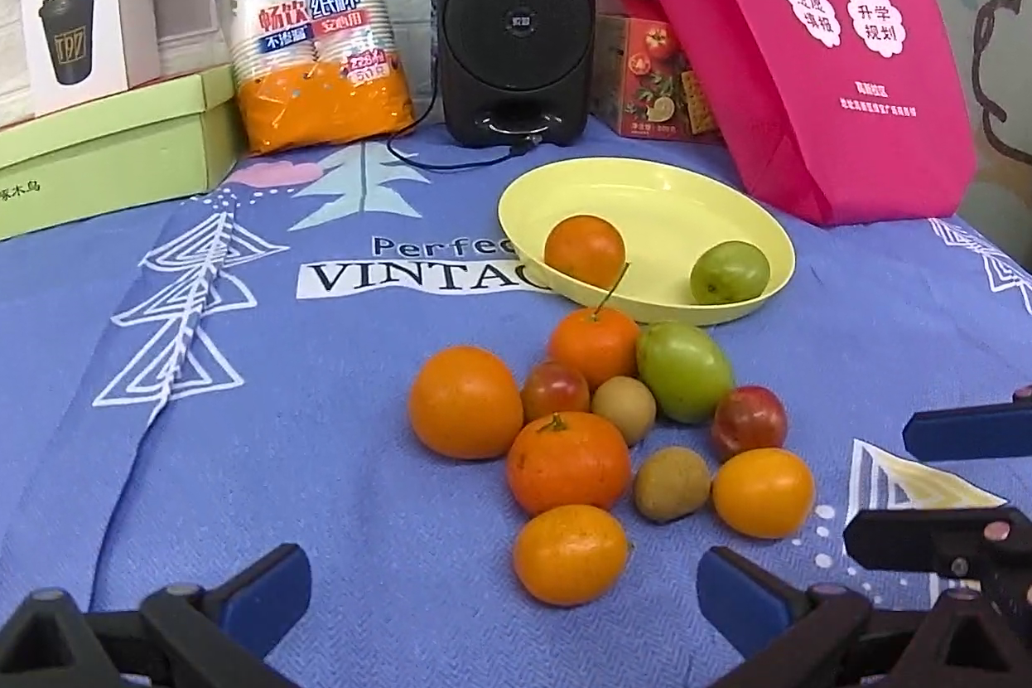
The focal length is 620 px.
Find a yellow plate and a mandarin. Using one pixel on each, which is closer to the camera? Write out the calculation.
Yellow plate: pixel (669, 215), depth ≈ 40.2 cm
Mandarin: pixel (467, 414), depth ≈ 22.0 cm
Compare the depths: 22.0 < 40.2
Closer: mandarin
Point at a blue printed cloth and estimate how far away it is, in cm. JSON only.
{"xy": [145, 399], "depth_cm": 24.7}
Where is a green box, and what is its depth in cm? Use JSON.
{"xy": [172, 137], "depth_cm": 38.1}
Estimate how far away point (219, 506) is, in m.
0.207
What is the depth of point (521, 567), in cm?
17.9
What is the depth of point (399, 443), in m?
0.236
